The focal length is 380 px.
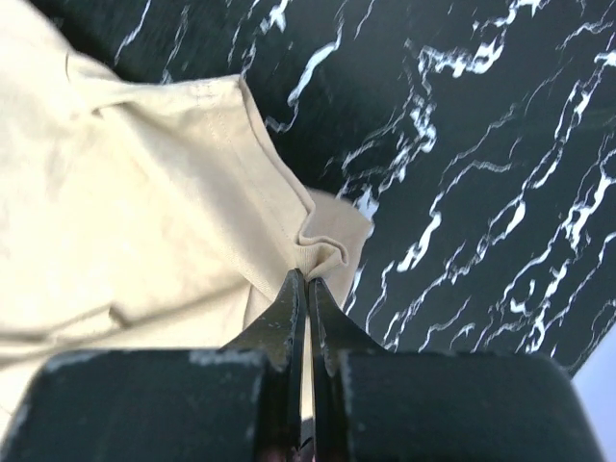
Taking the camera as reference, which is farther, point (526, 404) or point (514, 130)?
point (514, 130)

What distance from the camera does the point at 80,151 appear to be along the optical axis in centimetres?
23.9

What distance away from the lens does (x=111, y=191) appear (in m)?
0.247

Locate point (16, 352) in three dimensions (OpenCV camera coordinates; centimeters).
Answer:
(-20.1, 8.0, 25.3)

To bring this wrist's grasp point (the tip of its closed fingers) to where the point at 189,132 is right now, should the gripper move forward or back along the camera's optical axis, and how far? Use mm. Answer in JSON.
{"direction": "forward", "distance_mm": 70}

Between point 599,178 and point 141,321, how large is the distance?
0.377 m

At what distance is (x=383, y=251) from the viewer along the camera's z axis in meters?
0.291

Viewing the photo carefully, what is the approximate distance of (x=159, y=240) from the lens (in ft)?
0.853

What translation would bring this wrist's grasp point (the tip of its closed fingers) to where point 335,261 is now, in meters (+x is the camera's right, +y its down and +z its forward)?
(0.012, -0.008, 0.011)

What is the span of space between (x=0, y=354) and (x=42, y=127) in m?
0.156

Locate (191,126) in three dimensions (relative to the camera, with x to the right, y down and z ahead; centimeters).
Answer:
(-7.0, -6.3, 21.8)

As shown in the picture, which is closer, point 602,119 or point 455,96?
point 455,96

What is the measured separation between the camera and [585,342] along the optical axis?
339mm

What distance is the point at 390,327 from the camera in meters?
0.305

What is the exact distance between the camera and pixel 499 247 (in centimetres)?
30.6

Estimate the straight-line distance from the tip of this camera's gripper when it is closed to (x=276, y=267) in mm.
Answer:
35

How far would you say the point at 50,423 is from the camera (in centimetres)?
3.1

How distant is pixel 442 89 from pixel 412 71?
26 mm

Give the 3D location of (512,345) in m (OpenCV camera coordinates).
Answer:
(0.176, 0.096, 0.327)

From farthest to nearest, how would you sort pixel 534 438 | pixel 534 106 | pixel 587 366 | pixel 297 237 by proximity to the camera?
pixel 587 366, pixel 534 106, pixel 297 237, pixel 534 438

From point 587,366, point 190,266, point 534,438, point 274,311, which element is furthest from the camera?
point 587,366

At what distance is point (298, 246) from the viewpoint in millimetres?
166

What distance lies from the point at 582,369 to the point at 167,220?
1.262 feet

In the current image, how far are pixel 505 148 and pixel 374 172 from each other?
0.107 meters

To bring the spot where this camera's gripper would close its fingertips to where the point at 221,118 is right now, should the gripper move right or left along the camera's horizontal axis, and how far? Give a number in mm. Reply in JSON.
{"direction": "left", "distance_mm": 49}

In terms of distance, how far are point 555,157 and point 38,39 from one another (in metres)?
0.368
